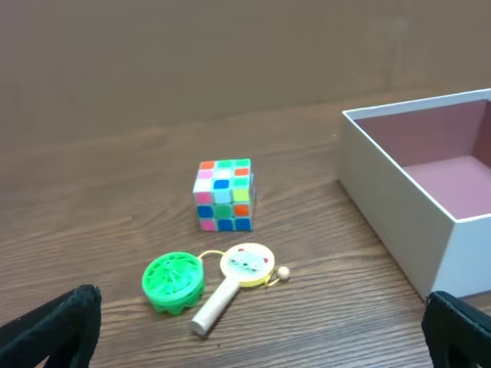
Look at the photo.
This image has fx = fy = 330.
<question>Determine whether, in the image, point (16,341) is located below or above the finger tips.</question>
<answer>below</answer>
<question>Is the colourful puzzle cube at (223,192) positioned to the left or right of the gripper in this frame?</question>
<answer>left</answer>
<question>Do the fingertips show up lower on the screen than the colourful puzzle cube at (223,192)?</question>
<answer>yes</answer>
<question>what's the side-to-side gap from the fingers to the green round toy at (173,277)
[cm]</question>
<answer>8 left</answer>
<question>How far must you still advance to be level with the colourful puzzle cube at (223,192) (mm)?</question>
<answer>220</answer>
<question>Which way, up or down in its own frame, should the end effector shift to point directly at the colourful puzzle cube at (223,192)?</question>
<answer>down</answer>
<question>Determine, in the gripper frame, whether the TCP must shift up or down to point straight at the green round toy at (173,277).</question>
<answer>down</answer>
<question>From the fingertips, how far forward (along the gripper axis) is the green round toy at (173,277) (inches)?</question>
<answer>6</answer>
